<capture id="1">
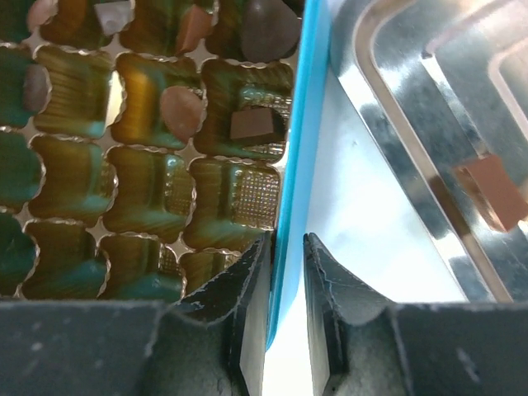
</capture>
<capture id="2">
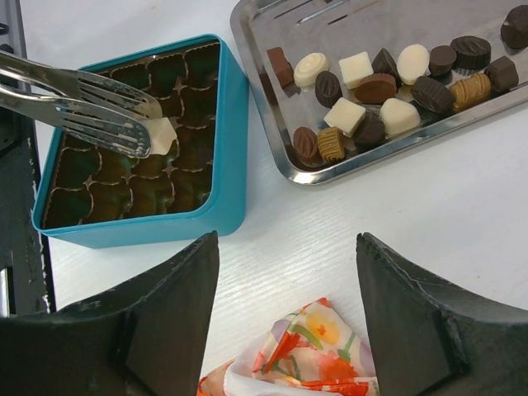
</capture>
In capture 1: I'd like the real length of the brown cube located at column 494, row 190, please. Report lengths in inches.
I'd guess 1.4 inches.
